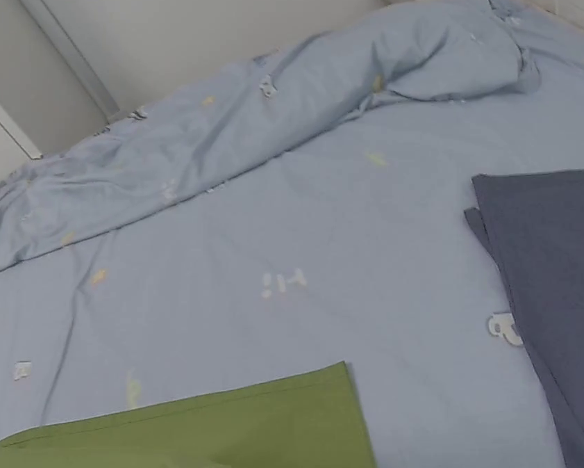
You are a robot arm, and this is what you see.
| distance camera to the surface at (x=392, y=366) | 11.7in |
| the surface at (x=165, y=90) range from camera | 59.5in |
| the surface at (x=457, y=108) vs the surface at (x=365, y=205) farther | the surface at (x=457, y=108) |
| the surface at (x=27, y=313) vs the surface at (x=290, y=343) nearer | the surface at (x=290, y=343) |
| the surface at (x=382, y=68) depth (from camera) | 23.6in |
